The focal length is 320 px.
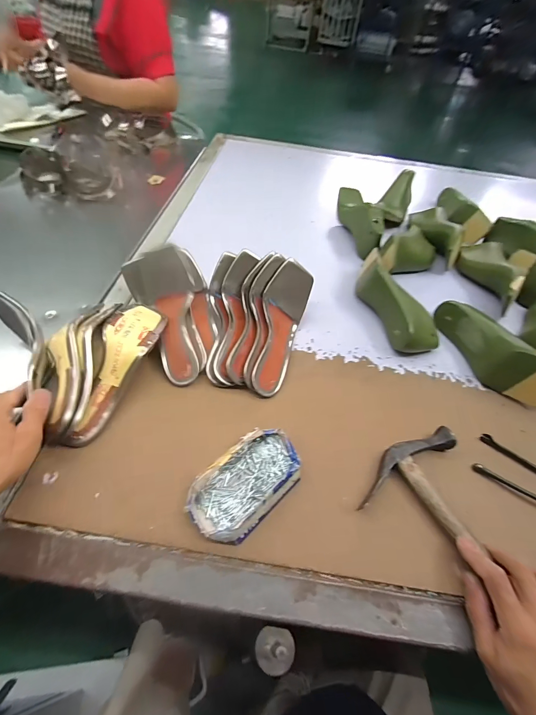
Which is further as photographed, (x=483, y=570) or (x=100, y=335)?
(x=100, y=335)

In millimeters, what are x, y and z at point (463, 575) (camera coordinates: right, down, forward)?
(198, 220, 326)

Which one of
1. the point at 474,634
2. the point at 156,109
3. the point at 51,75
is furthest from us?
the point at 156,109

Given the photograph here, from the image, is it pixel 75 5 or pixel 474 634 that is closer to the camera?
pixel 474 634

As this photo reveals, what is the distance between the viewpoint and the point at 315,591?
31.8 centimetres

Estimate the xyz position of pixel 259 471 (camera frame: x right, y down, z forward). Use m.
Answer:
(-0.010, 0.134, 0.379)

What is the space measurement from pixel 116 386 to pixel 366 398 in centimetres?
33.7

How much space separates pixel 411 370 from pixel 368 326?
0.102m

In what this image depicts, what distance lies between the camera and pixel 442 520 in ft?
1.148

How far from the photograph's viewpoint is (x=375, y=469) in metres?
0.387

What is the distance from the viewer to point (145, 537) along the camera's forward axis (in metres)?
0.340

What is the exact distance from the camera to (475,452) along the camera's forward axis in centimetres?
41.5

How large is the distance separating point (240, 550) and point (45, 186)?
0.858 metres

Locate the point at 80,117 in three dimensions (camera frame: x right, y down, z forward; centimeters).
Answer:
(-59.5, -76.1, 100.6)

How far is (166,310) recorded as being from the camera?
0.493 metres

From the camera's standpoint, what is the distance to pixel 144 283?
0.493 meters

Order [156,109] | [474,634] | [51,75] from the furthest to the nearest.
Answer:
[156,109]
[51,75]
[474,634]

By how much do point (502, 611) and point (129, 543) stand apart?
13.96 inches

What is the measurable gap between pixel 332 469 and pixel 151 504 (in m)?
0.212

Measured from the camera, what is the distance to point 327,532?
350 millimetres

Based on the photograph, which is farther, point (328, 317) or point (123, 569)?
point (328, 317)

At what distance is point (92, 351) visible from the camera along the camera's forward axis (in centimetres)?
41.0

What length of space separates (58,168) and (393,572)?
100.8cm
